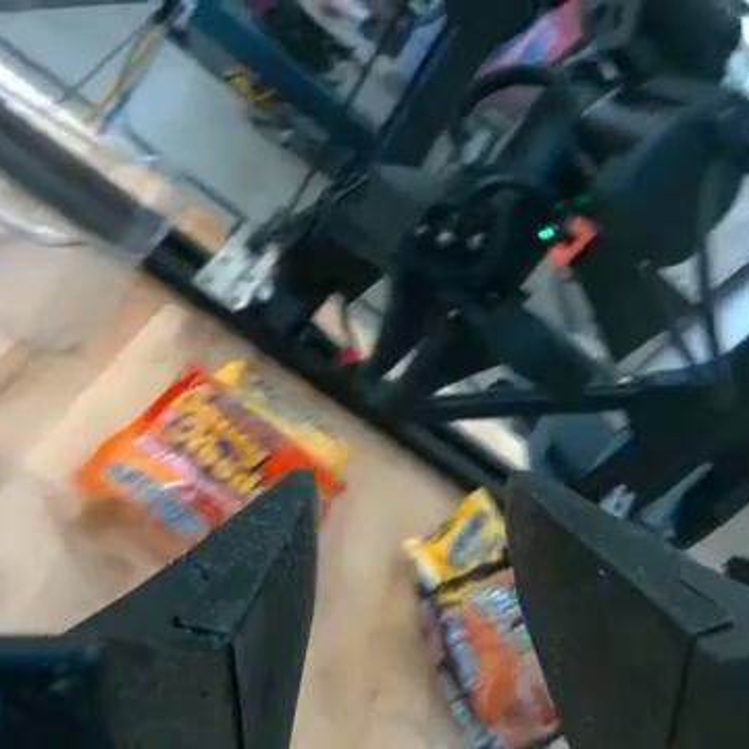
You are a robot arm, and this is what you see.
Question: How far back from the lens is the red-orange crinkly packet at [196, 456], in millimeters?
Answer: 419 millimetres.

Question: What's the horizontal offset of the red-orange crinkly packet at [196, 456] from the tool tip in this view, in millimeters?
Answer: 109 millimetres to the left.

